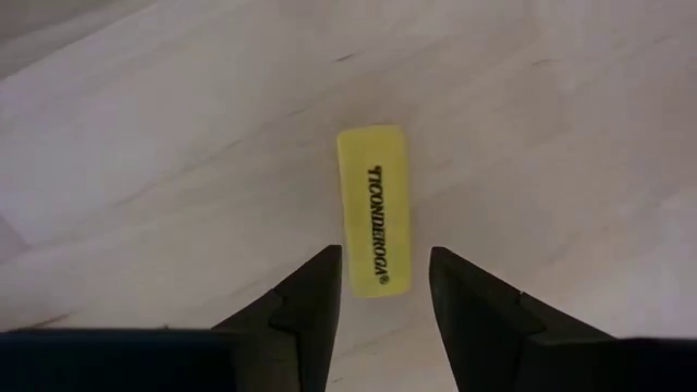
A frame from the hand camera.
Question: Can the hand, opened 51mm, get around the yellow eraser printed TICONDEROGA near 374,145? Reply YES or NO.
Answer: YES

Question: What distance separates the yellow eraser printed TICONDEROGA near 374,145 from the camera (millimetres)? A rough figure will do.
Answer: roughly 118mm

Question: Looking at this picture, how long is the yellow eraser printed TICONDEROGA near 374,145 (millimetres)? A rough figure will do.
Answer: roughly 62mm

